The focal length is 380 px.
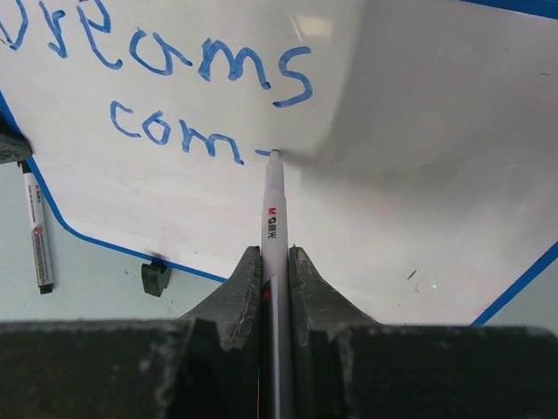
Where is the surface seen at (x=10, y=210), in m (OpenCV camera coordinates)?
(-0.228, 0.001, 0.316)

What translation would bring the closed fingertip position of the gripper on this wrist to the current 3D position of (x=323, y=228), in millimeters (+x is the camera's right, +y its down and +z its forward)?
(25, -8, 59)

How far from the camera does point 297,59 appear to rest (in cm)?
14.6

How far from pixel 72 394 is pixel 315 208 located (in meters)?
0.173

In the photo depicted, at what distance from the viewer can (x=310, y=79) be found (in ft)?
0.491

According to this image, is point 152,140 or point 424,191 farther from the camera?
point 152,140

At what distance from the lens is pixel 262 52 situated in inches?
5.81

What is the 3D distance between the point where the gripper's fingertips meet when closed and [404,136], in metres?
0.072

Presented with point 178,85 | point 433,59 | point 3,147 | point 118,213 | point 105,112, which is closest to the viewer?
point 433,59

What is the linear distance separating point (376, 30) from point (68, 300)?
30.3 centimetres

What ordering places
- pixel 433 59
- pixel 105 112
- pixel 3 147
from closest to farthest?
1. pixel 433 59
2. pixel 105 112
3. pixel 3 147

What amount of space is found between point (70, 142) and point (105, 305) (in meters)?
0.145

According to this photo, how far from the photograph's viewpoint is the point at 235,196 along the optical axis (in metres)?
0.210

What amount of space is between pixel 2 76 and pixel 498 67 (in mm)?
231

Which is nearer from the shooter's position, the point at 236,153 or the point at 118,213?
the point at 236,153

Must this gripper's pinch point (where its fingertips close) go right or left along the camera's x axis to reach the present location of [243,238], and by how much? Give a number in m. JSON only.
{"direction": "left", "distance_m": 0.022}

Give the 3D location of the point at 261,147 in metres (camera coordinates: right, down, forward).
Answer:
(-0.008, -0.030, 0.180)

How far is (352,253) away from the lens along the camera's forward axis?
0.216 m

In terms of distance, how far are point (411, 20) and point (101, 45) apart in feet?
0.427

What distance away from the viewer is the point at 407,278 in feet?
0.718

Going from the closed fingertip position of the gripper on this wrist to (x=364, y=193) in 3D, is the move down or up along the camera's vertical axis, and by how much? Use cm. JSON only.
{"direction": "up", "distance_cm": 2.6}

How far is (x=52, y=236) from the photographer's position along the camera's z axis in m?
0.310

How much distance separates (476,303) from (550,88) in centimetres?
13.2

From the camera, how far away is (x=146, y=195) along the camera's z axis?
231mm

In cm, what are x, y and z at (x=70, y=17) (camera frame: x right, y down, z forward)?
(-9.0, -8.2, 16.0)

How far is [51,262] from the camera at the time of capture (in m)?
0.309

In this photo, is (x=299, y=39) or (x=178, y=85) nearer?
(x=299, y=39)
